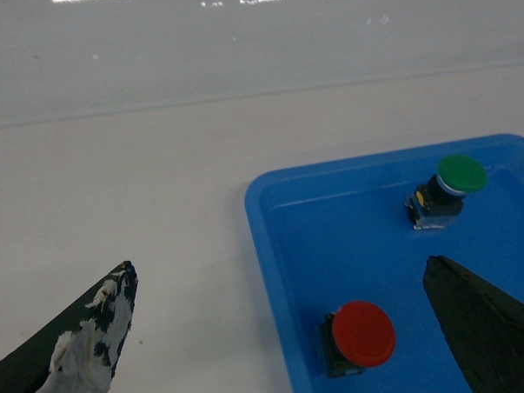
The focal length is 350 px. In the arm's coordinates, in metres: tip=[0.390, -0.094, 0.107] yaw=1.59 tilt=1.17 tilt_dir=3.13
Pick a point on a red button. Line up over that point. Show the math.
Red button: at (364, 336)
Spot straight below the gripper: (256, 381)
Offset right in the image ~ 0.062 m
Offset up in the image ~ 0.013 m
Image right, in the arm's axes = (cos(yaw), sin(yaw)) = (cos(1.59), sin(1.59)) = (-0.019, 1.000)
Image up, in the arm's axes = (-sin(yaw), cos(yaw)) = (-1.000, -0.019)
Move = offset right * image right + offset up * image up = 0.062 * (-0.019, 1.000) + 0.013 * (-1.000, -0.019) = (-0.014, 0.062) m
Goal = tip + move = (0.390, -0.094) + (-0.014, 0.062) = (0.376, -0.032) m
Length of the move = sqrt((-0.014)**2 + 0.062**2) = 0.064 m
Lined up already (within 0.02 m)? 0.064 >= 0.02, so no
